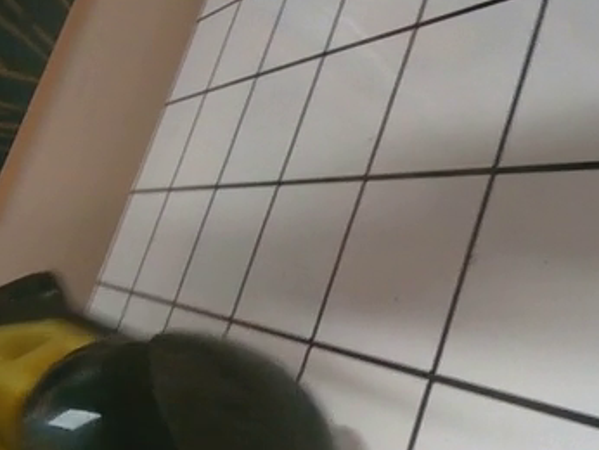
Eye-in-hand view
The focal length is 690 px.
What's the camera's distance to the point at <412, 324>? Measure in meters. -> Approx. 0.320 meters.
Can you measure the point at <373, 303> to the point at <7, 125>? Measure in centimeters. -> Approx. 53.8 centimeters.
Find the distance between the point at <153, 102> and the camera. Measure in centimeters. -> Approx. 79.7 centimeters.
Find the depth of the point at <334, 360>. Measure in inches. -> Approx. 14.1 inches.
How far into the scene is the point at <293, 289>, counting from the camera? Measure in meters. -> Approx. 0.417 meters.
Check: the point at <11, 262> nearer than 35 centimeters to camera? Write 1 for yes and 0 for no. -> 0
